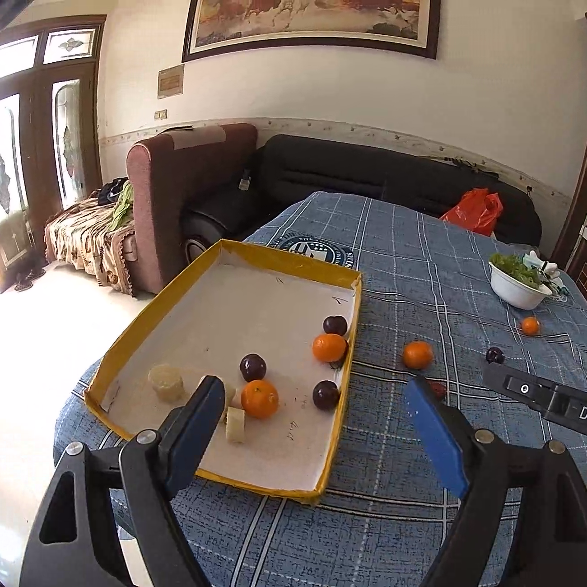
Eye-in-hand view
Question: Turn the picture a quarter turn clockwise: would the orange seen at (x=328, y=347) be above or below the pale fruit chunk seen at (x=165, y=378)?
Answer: Below.

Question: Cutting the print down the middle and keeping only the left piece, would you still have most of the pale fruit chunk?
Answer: Yes.

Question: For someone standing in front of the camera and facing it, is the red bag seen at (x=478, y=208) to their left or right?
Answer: Left.

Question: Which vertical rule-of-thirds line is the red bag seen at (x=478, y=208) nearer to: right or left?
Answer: Right.

